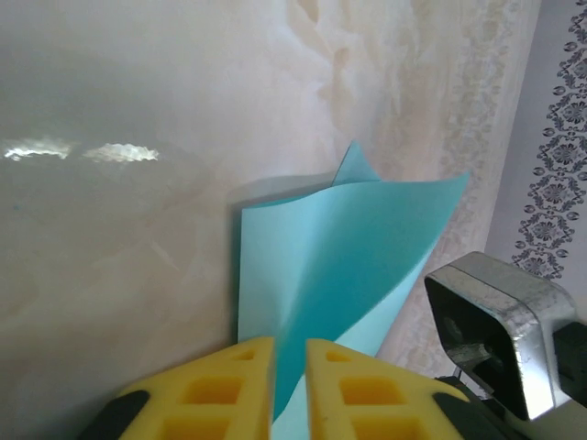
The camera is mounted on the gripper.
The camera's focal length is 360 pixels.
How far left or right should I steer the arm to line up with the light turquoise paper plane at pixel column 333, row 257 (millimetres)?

12 right

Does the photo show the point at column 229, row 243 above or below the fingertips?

above

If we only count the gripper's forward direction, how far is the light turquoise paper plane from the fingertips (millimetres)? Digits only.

22

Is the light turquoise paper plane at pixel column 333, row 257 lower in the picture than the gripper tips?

no

